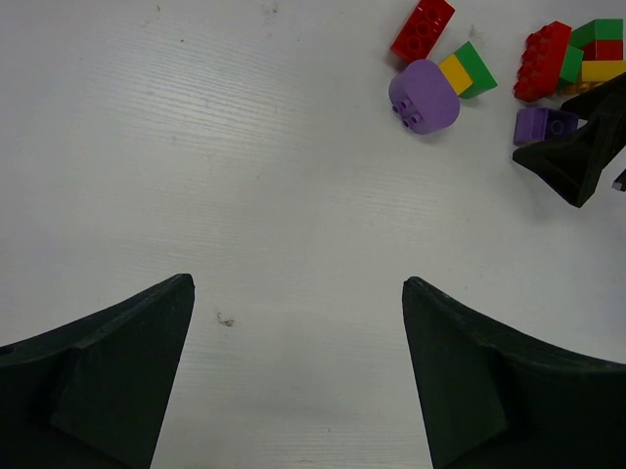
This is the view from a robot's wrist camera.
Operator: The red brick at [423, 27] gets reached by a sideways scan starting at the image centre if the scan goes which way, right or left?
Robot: Right.
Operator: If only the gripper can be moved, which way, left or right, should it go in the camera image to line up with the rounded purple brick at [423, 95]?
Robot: Right.
